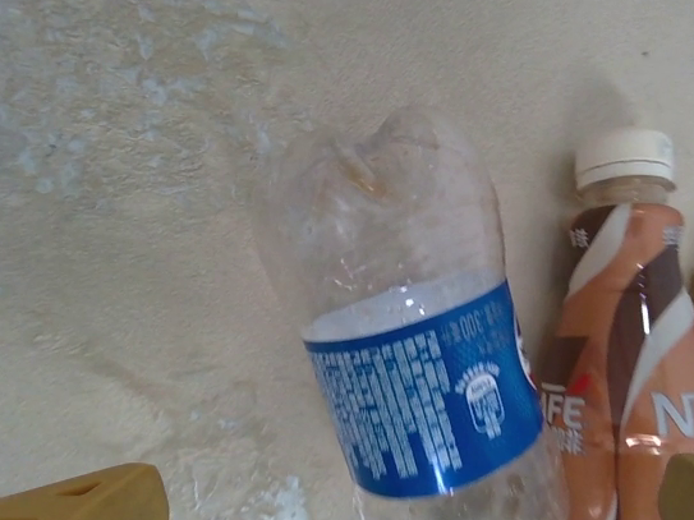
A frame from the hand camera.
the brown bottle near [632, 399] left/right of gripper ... right
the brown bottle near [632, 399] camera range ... 14.8 cm
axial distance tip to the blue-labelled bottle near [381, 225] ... 4.2 cm
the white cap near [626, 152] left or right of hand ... right
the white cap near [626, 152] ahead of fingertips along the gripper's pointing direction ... 10.2 cm
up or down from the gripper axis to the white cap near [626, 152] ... up
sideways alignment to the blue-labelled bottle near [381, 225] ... left by 0.6 cm
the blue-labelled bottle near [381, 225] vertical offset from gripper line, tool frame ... up by 3.7 cm
